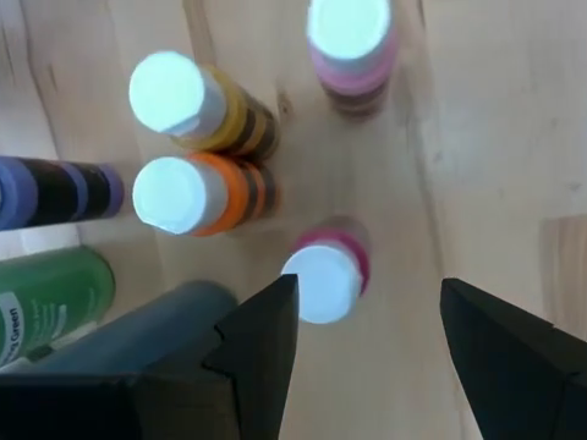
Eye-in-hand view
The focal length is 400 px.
- My fingers vs the pink paint bottle at (351, 32): how far apart, left to right (millimetres)?
- left by 5 mm
- Say how far the tool tip is from the purple bottle at (55, 191). [millimetres]
- 165 mm
- Report the depth value at the pink paint bottle at (351, 32). [millimetres]
- 123 mm
- From the hand camera, give the pink paint bottle at (351, 32)'s vertical offset from the gripper centerline. [millimetres]
- up by 69 mm
